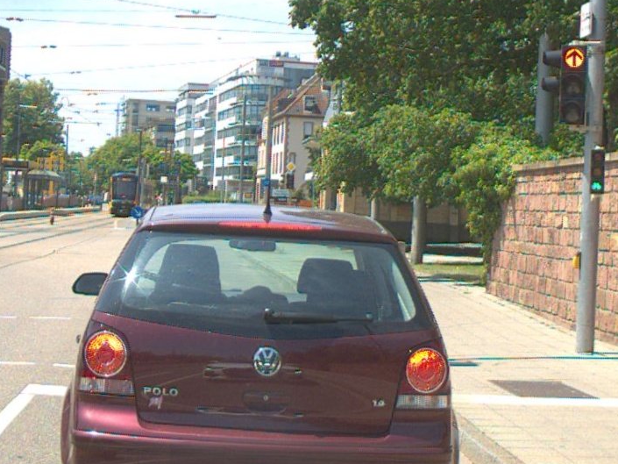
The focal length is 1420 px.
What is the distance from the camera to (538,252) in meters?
20.5

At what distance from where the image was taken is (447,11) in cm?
2655

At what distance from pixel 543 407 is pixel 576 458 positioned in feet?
7.33

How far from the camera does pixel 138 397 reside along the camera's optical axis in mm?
5381

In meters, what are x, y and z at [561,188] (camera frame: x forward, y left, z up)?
(19.28, -3.40, 0.57)

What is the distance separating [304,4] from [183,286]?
2318 cm

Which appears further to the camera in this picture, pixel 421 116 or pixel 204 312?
pixel 421 116

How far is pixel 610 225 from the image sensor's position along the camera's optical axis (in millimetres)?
16896

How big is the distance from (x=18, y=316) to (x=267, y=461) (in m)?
12.3

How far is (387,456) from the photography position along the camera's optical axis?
208 inches

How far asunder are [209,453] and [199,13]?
177 ft

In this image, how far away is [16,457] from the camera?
8.00 m

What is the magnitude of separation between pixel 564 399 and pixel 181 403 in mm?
6328

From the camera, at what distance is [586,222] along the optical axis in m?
15.2

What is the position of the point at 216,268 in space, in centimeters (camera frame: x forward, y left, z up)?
(571, 38, -14)

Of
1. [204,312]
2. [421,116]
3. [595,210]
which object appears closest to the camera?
[204,312]

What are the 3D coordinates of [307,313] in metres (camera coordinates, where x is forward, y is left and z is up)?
(5.41, 0.01, -0.30)

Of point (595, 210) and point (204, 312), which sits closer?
point (204, 312)

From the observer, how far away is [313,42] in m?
30.7

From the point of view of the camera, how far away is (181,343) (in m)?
5.39

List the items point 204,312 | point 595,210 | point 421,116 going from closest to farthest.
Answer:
1. point 204,312
2. point 595,210
3. point 421,116

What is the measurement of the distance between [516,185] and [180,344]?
17.0 meters
